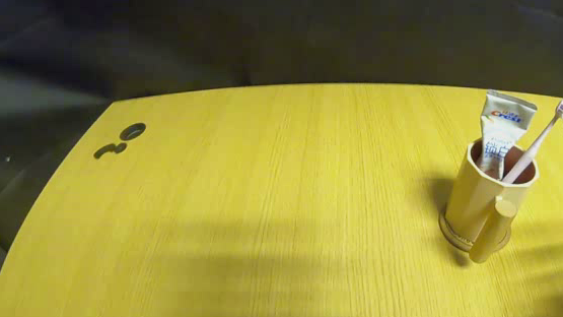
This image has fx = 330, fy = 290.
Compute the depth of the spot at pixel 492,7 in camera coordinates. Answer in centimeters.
39.4 centimeters
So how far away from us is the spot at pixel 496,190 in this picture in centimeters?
23.4 centimeters
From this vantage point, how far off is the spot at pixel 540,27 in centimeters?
39.6 centimeters
